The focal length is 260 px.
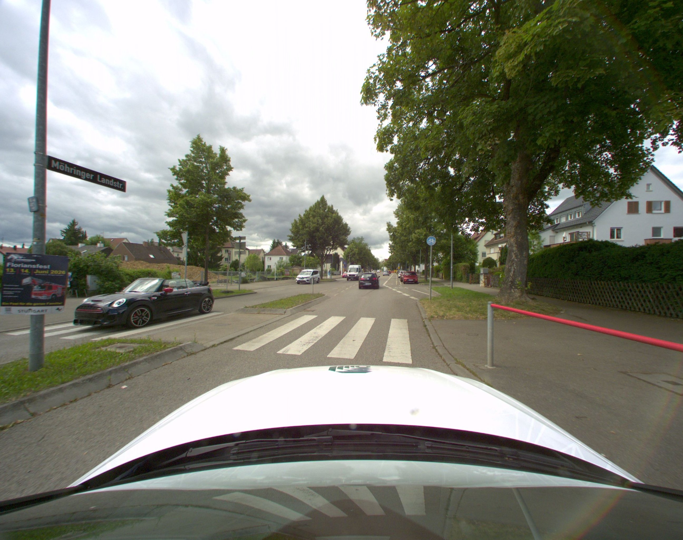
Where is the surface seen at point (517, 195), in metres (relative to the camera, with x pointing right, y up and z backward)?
(5.99, 2.52, -8.96)

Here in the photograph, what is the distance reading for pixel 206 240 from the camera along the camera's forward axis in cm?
1640

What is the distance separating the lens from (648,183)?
26750mm

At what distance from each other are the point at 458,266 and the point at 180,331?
92.0 feet

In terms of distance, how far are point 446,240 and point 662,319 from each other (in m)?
24.4

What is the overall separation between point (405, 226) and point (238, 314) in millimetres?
24272

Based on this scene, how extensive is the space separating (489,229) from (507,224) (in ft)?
22.6

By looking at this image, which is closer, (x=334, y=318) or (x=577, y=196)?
(x=334, y=318)

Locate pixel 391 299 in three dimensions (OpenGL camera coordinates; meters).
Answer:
(2.35, -1.59, -13.18)

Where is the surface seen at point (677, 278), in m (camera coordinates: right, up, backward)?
(8.82, -0.27, -6.82)

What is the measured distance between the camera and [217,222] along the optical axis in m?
16.9

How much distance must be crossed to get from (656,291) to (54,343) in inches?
598

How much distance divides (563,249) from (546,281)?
6.09 feet

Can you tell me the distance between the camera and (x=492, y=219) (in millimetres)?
14455

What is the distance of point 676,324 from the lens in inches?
233

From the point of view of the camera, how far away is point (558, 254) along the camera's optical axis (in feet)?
37.5

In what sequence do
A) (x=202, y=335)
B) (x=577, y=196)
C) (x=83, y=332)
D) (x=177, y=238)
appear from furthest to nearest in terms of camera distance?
1. (x=177, y=238)
2. (x=577, y=196)
3. (x=83, y=332)
4. (x=202, y=335)

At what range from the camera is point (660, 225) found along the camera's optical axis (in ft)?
87.0

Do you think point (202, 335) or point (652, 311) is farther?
point (652, 311)

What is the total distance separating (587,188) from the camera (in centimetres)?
1247

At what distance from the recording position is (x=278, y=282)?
3153cm

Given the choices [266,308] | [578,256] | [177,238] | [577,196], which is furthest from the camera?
[177,238]

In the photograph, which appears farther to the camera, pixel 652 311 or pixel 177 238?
pixel 177 238
